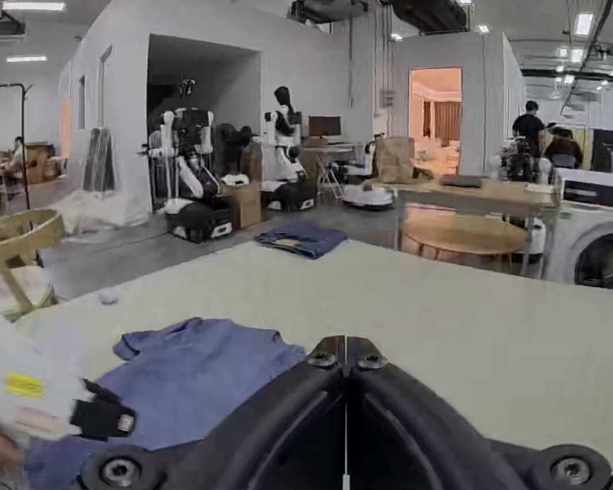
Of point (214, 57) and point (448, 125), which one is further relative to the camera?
point (448, 125)

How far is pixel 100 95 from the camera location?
12.110 feet

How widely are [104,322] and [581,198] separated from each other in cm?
160.9

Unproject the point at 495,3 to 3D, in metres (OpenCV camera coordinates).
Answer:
(4.760, -6.089, 5.710)

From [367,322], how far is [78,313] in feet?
2.275

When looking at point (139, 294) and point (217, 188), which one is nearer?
point (139, 294)

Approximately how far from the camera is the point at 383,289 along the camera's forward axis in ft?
2.779

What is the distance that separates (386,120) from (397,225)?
4904 mm

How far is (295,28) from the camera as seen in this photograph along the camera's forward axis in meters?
4.817

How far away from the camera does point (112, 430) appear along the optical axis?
29.3 centimetres

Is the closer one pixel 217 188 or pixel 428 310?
pixel 428 310

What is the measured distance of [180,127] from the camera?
2770 millimetres

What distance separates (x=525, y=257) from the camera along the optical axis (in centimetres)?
142.7

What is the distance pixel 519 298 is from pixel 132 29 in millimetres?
4515

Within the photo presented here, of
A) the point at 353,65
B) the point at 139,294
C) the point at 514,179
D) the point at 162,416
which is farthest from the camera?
the point at 353,65

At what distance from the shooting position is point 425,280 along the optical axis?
0.892m

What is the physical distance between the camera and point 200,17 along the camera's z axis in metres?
3.583

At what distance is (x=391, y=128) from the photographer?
616.3 cm

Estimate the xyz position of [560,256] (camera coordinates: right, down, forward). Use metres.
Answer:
(1.050, 0.085, 1.081)

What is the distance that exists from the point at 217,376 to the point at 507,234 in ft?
5.647

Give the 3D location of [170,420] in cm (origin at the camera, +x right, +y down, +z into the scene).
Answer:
(-21.0, 27.1, 43.0)

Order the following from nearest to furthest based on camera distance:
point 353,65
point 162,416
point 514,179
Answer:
1. point 162,416
2. point 514,179
3. point 353,65

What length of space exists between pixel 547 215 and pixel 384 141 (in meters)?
0.872
